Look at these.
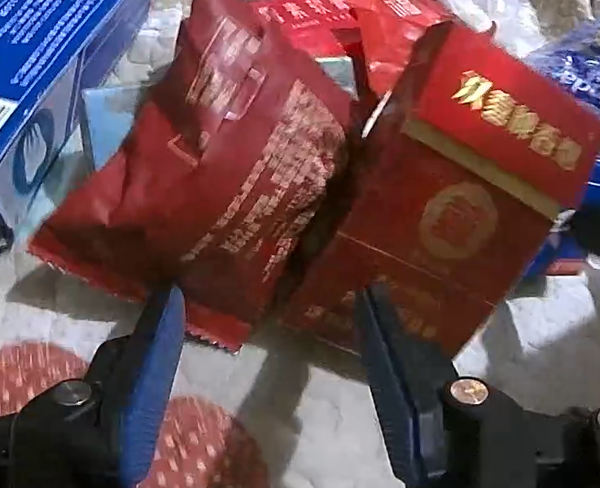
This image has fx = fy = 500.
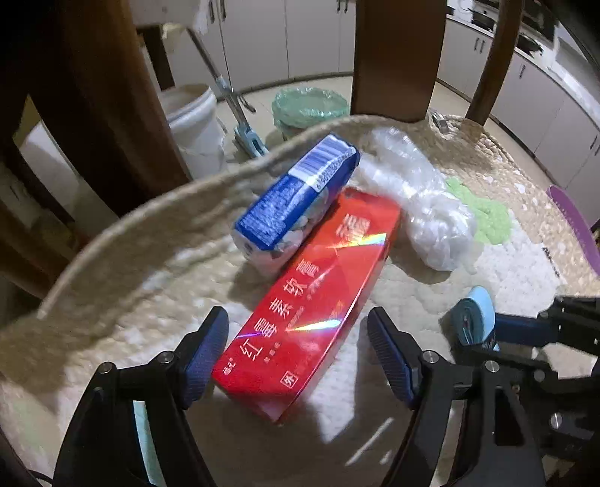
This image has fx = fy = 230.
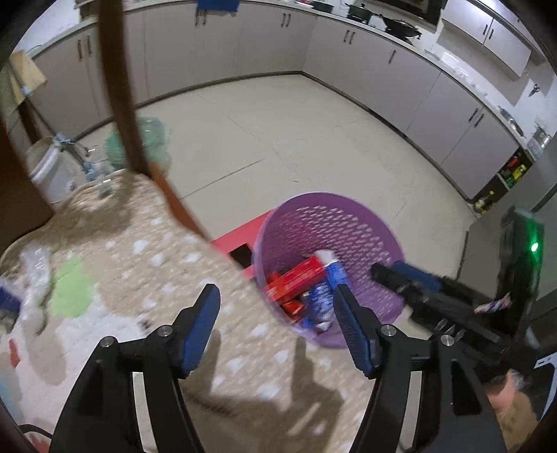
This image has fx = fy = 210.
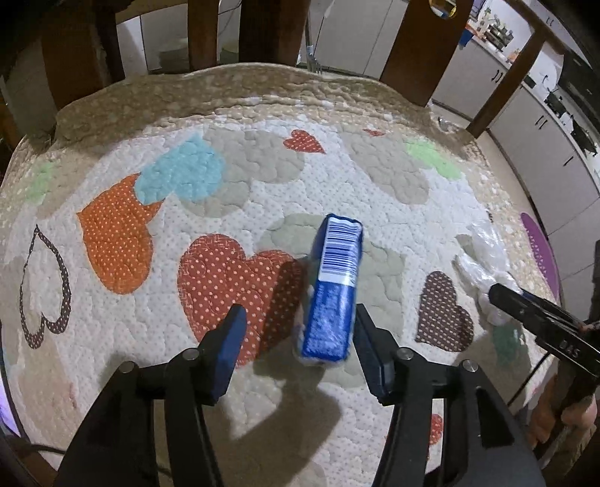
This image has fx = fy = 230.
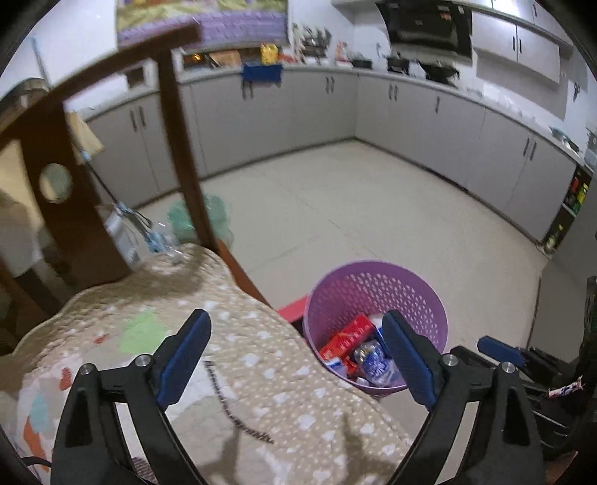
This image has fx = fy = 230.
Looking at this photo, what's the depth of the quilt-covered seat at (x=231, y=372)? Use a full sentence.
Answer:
The camera depth at the quilt-covered seat at (x=231, y=372) is 8.7 inches.
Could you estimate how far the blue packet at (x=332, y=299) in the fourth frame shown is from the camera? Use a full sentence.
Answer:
The depth of the blue packet at (x=332, y=299) in the fourth frame shown is 4.1 inches.
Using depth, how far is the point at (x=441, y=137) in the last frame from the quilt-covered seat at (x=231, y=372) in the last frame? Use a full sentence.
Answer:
As the crow flies, the point at (x=441, y=137) in the last frame to the quilt-covered seat at (x=231, y=372) in the last frame is 76.4 inches.
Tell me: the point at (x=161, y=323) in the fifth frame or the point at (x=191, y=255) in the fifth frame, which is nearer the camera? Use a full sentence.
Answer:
Looking at the point at (x=161, y=323) in the fifth frame and the point at (x=191, y=255) in the fifth frame, the camera sits closer to the point at (x=161, y=323) in the fifth frame.
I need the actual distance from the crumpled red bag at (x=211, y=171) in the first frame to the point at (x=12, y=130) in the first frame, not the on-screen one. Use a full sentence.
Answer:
In the real scene, the crumpled red bag at (x=211, y=171) in the first frame and the point at (x=12, y=130) in the first frame are separated by 2.4 inches, point to point.
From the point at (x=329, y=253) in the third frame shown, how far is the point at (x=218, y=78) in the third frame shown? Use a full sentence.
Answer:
The distance of the point at (x=329, y=253) in the third frame shown from the point at (x=218, y=78) in the third frame shown is about 63.6 inches.
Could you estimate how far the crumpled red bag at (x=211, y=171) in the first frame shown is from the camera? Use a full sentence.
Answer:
The crumpled red bag at (x=211, y=171) in the first frame shown has a depth from the camera of 4.0 inches.
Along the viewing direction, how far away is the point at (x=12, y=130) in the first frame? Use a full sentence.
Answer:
Measured from the camera, the point at (x=12, y=130) in the first frame is 4.5 inches away.
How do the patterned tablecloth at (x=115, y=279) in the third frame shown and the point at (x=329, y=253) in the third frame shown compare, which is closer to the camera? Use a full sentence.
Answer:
Between the patterned tablecloth at (x=115, y=279) in the third frame shown and the point at (x=329, y=253) in the third frame shown, the one closer to the camera is the patterned tablecloth at (x=115, y=279) in the third frame shown.
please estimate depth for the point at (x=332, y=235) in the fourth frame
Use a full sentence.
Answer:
The point at (x=332, y=235) in the fourth frame is at a depth of 4.7 inches.
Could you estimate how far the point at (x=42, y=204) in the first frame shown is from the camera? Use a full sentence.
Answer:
The range from the camera to the point at (x=42, y=204) in the first frame shown is 5.7 inches.
